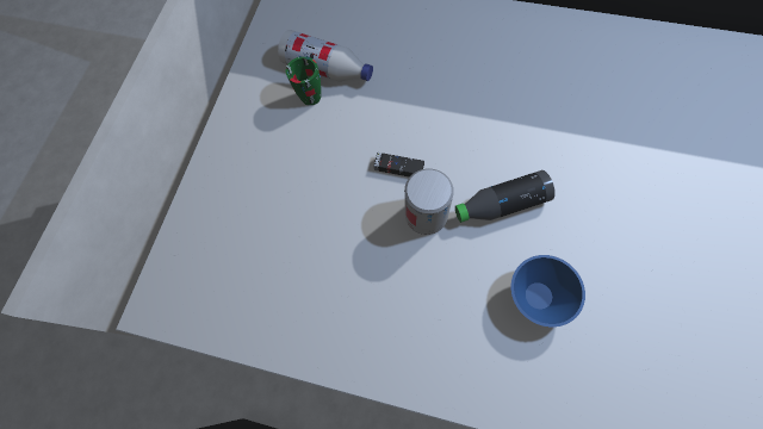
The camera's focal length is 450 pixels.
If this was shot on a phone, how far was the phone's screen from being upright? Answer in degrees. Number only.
69

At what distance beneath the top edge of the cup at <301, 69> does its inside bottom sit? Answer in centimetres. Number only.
7.7

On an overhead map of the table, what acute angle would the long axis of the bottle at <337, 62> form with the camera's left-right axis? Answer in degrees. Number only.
24

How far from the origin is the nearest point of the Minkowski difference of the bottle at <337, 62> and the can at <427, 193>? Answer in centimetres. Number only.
24.6

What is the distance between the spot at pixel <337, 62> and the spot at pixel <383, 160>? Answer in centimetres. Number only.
20.5

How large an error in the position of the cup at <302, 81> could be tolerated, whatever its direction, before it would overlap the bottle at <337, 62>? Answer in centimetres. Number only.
1.3

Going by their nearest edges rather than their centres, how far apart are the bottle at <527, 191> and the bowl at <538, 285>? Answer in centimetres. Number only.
8.6

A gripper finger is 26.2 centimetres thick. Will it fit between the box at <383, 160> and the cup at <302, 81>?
Nope

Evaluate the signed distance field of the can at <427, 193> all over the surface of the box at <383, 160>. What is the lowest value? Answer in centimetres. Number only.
3.2

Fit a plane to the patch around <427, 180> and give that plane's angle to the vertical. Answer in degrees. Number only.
90

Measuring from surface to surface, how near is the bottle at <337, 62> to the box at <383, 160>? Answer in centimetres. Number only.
14.9

